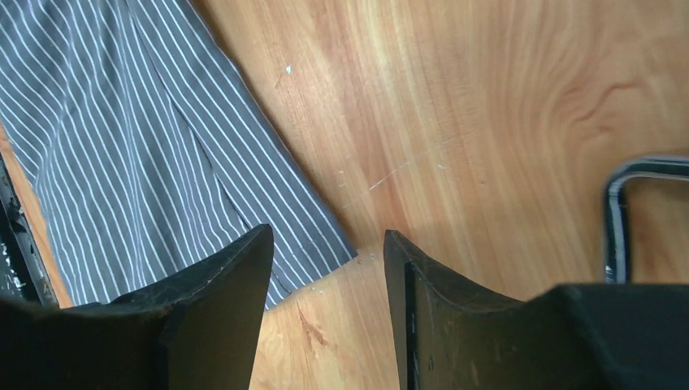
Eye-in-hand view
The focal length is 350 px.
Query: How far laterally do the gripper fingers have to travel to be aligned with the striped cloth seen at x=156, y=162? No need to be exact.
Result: Probably 10 cm left.
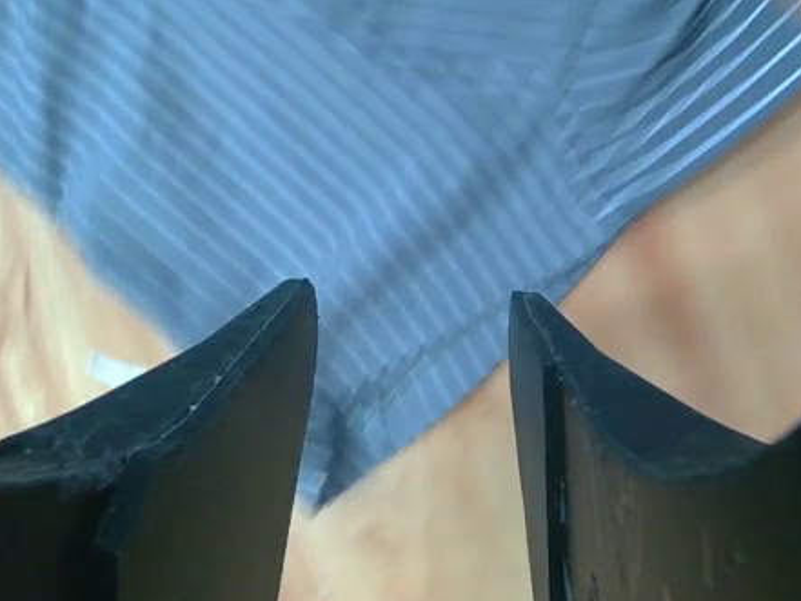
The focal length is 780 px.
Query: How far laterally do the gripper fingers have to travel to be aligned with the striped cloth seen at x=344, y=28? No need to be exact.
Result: Probably 2 cm left.
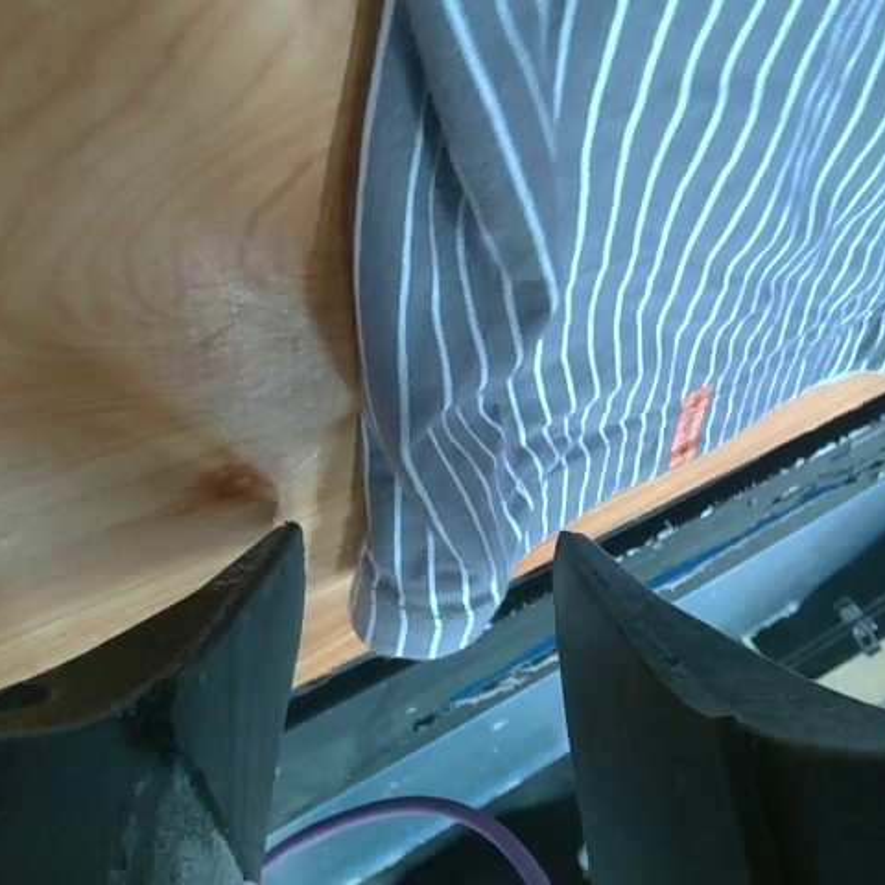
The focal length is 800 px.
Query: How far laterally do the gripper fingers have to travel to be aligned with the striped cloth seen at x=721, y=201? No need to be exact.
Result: Probably 5 cm right.
